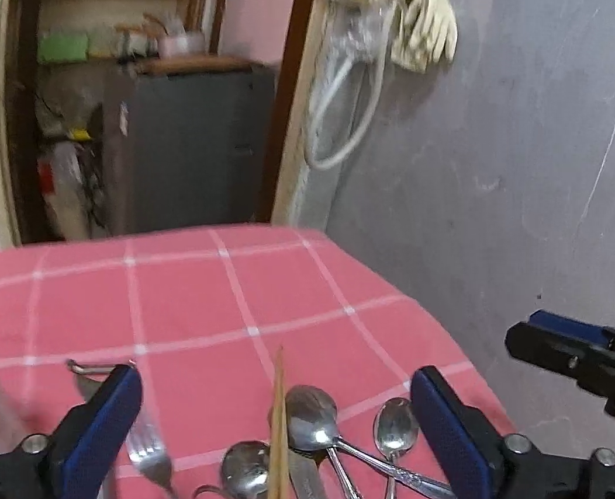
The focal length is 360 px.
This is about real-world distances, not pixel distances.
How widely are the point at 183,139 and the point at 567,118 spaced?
1.023 m

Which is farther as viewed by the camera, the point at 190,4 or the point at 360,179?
the point at 190,4

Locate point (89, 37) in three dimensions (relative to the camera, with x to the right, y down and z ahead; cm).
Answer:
(-102.4, -106.2, 129.7)

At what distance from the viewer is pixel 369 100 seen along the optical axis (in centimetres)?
77.5

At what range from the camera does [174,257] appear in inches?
14.39

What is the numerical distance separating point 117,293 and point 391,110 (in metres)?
0.713

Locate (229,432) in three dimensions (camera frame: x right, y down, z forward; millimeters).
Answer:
(-55, 132, 234)

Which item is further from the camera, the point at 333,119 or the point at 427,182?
the point at 333,119

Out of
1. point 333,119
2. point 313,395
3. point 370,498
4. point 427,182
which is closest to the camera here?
point 370,498

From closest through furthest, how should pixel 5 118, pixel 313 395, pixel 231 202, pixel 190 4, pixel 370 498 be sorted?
pixel 370 498 → pixel 313 395 → pixel 5 118 → pixel 231 202 → pixel 190 4

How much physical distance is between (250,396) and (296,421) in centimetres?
4.4

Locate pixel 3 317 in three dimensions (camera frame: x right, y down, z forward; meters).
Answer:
(-0.280, 0.060, 0.243)

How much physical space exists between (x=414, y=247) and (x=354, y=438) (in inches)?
24.15

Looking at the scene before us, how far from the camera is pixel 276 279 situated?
0.381 m

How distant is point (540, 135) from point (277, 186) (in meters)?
0.667

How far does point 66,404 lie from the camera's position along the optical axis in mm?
208

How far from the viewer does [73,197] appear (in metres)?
1.345

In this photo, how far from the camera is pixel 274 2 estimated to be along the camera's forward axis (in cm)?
111.5

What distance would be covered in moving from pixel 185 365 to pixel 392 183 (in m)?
0.678

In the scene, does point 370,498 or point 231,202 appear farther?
point 231,202

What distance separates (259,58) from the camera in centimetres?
125.0

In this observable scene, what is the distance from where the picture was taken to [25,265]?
0.987ft

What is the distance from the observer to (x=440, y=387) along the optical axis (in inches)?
3.78
